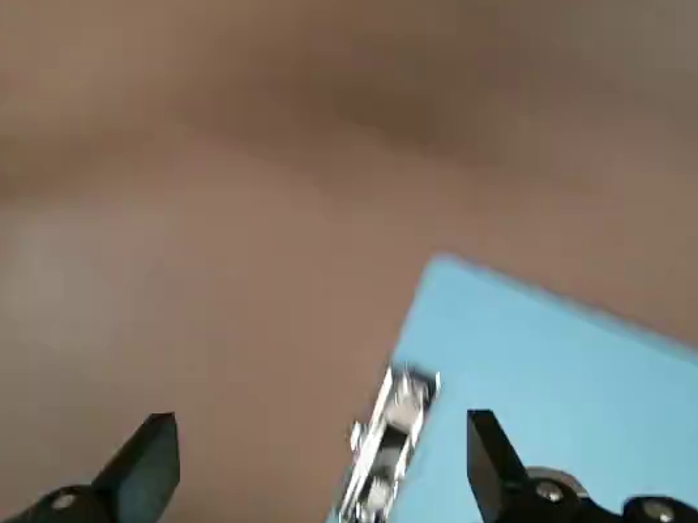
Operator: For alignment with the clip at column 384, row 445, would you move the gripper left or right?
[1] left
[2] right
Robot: 2
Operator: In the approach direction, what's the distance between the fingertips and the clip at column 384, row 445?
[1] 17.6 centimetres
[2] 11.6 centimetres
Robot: 2
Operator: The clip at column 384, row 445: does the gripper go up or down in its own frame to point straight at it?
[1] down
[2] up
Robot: 1
